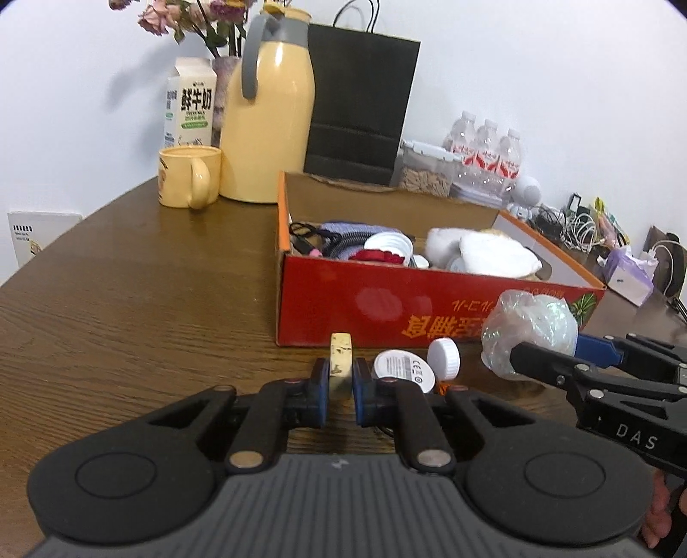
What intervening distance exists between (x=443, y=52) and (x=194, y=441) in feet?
2.529

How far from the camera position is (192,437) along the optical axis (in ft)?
0.205

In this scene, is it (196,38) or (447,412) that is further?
(196,38)

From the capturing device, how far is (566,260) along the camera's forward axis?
0.311 m

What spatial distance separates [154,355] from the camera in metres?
0.181

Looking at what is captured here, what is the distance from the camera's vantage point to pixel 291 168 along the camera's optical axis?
1.516 feet

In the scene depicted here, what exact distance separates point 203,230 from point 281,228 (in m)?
0.195

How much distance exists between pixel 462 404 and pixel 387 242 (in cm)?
20.5

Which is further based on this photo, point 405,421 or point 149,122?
point 149,122

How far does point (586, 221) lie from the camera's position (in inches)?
26.77

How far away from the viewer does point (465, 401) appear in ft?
0.272

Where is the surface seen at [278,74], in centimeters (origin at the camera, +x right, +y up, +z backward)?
(-8.8, 29.3, -36.6)

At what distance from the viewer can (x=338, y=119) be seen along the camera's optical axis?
531 millimetres

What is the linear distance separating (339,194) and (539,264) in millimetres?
250

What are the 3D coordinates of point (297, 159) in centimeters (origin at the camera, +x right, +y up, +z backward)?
(-6.8, 19.6, -46.3)

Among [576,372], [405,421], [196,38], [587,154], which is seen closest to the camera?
[405,421]

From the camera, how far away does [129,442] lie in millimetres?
55
